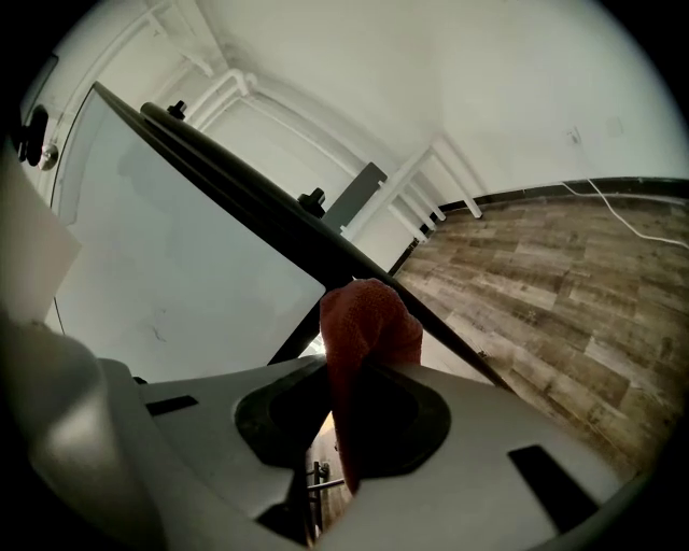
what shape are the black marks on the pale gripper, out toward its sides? they're roughly rectangular strips.
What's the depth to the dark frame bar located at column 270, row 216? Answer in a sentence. The scene depth at the dark frame bar located at column 270, row 216 is 0.4 feet.
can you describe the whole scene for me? a pale gripper with dark pads is holding a bunched reddish cloth next to a whiteboard-like panel with a dark frame. behind it there are pale walls, some white bars, and a wood-look floor. a white cord runs along the floor on the right.
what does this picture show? it's a wide-angle view of a gripper holding a reddish cloth by a dark-framed white panel in a room with a wood-look floor.
